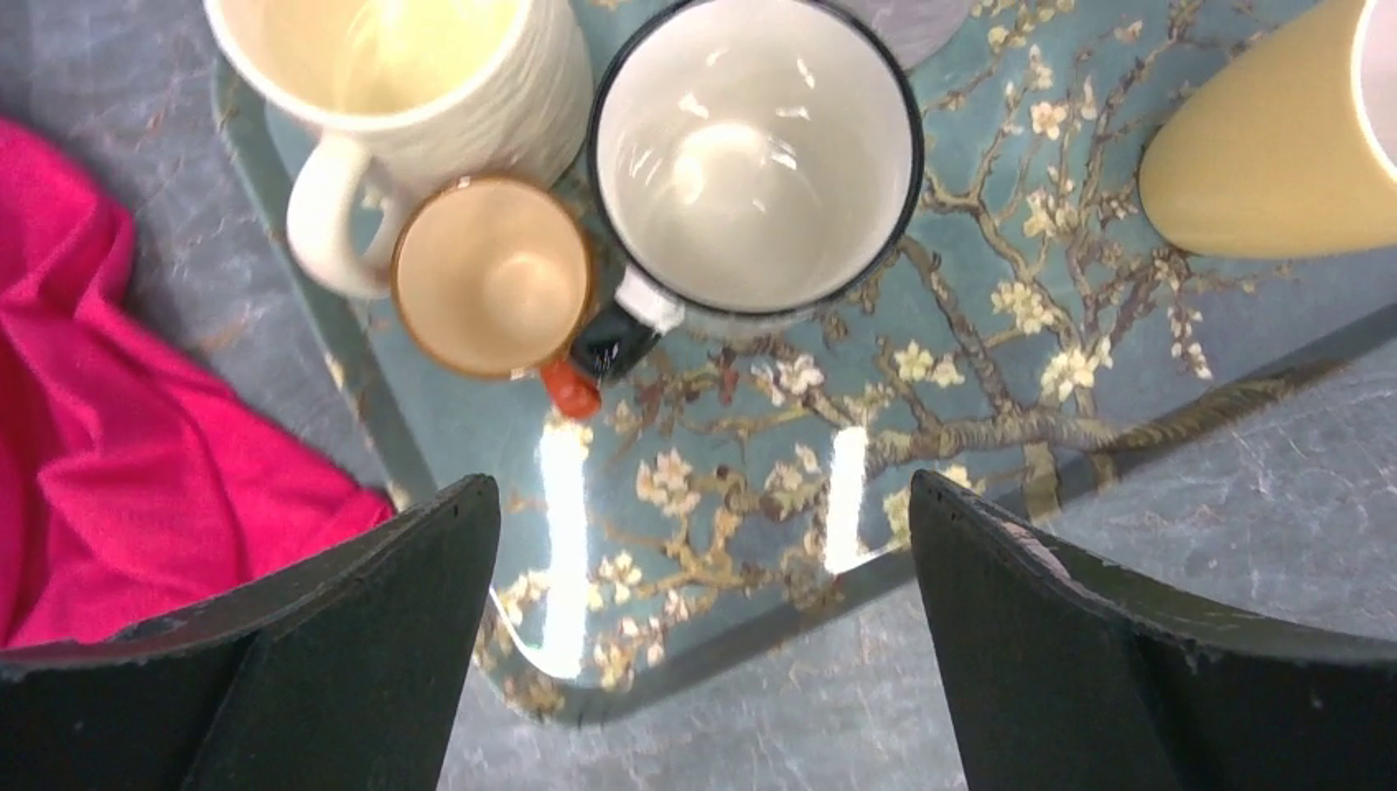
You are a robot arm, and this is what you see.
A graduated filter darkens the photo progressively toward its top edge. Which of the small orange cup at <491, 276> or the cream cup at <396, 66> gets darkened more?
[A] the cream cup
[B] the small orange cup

[A] the cream cup

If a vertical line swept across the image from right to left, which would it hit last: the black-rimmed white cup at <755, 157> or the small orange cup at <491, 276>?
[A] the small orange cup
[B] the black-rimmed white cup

[A] the small orange cup

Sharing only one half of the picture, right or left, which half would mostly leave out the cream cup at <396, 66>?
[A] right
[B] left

[A] right

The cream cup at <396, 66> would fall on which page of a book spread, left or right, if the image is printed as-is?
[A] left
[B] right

[A] left

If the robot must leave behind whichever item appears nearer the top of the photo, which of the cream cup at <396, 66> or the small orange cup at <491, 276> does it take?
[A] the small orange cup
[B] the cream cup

[A] the small orange cup

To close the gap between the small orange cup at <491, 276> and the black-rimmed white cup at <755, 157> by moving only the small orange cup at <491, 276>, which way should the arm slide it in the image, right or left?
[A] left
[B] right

[B] right

